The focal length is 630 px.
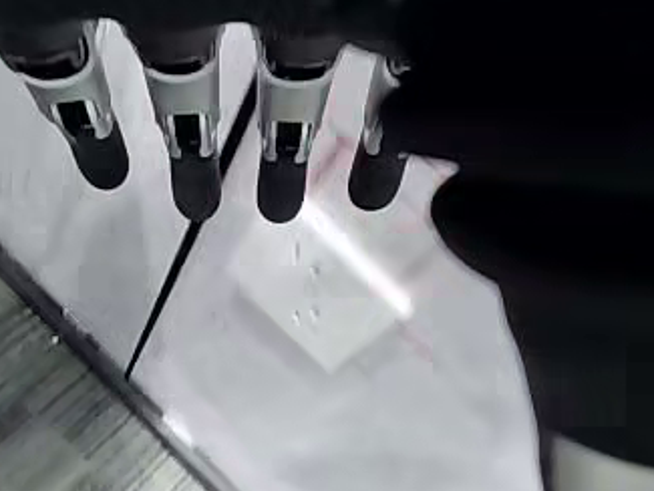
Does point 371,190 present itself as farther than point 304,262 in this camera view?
No

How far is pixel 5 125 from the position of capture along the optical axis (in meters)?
0.49

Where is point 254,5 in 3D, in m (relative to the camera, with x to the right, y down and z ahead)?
(-0.009, -0.027, 0.074)

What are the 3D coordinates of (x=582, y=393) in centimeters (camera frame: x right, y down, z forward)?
(2.7, 1.6, 6.9)

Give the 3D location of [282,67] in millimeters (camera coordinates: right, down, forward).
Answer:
(-10, -37, 135)

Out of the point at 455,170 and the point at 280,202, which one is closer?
the point at 455,170

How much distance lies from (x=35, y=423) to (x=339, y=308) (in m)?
0.35

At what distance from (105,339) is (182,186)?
1.591ft

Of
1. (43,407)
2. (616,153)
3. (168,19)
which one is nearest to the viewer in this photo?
(616,153)

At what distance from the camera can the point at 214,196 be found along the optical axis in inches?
7.41

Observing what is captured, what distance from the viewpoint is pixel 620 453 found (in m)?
0.07

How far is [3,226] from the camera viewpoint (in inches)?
23.25

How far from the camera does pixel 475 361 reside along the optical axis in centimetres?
39.5

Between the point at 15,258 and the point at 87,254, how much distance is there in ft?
0.46

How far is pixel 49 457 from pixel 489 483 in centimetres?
39.7

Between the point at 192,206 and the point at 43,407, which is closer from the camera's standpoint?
the point at 192,206

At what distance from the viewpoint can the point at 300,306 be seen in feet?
1.46

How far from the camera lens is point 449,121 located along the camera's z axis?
0.06 metres

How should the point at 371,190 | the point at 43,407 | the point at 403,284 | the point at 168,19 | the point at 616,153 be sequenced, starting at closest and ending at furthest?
the point at 616,153, the point at 168,19, the point at 371,190, the point at 403,284, the point at 43,407

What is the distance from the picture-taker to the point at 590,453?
7.4cm

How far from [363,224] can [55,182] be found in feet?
0.91

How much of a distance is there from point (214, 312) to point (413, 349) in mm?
177

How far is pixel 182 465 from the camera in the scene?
60.3cm
